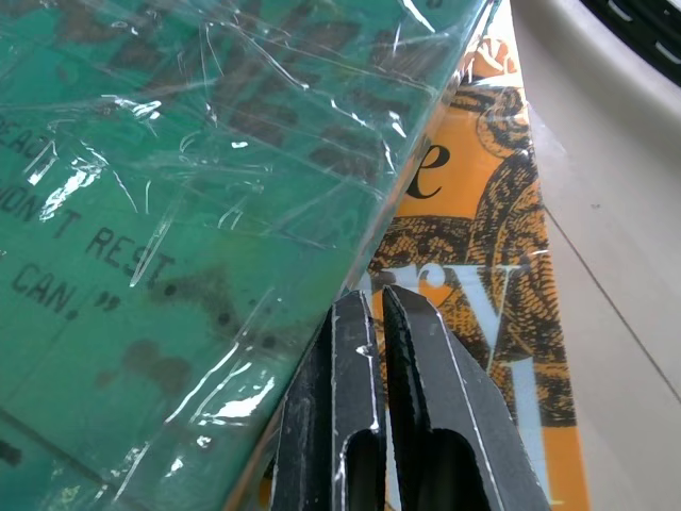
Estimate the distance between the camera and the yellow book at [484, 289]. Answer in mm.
The z-distance from the camera to the yellow book at [484, 289] is 118 mm.

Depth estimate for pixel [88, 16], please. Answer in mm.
Pixel [88, 16] sits 125 mm from the camera.

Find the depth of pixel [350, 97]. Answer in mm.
Relative to the camera, pixel [350, 97] sits at a depth of 108 mm.

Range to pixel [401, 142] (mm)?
The camera sees pixel [401, 142] at a depth of 104 mm.

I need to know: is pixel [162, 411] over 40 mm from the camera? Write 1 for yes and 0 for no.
1

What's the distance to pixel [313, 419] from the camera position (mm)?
As far as I can tell, pixel [313, 419] is 63 mm from the camera.

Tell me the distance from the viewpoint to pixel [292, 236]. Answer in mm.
The image puts pixel [292, 236] at a depth of 95 mm.

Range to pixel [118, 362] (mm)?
Along the camera's viewing axis, pixel [118, 362] is 87 mm out.

